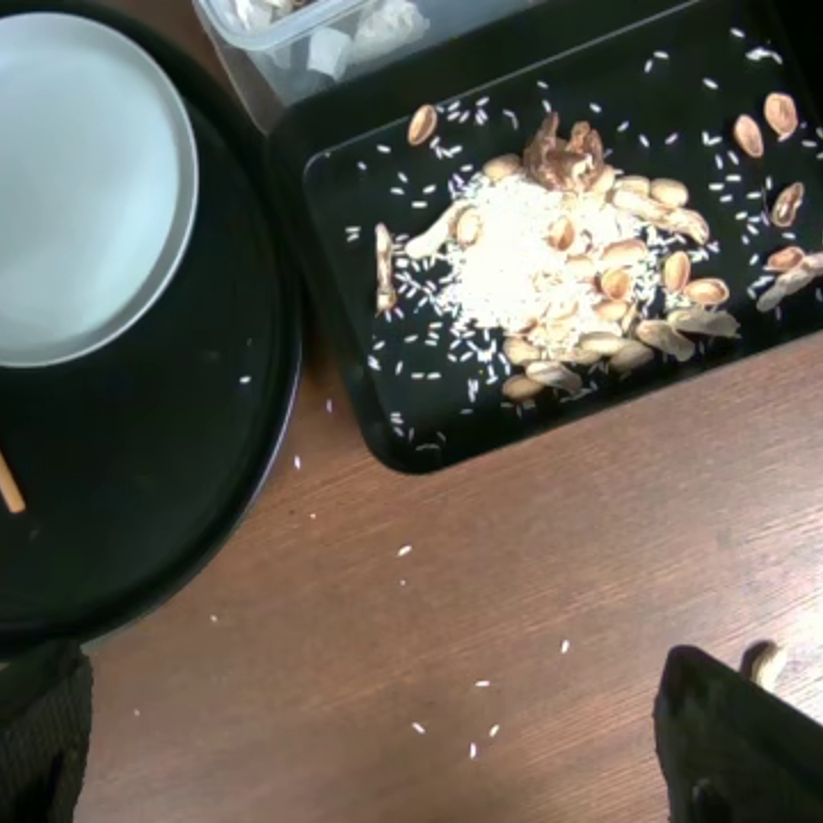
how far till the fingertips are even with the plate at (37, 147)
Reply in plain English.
Approximately 0.359 m.
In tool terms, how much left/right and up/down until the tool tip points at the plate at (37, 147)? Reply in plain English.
Shift it 0.186 m left and 0.034 m up.
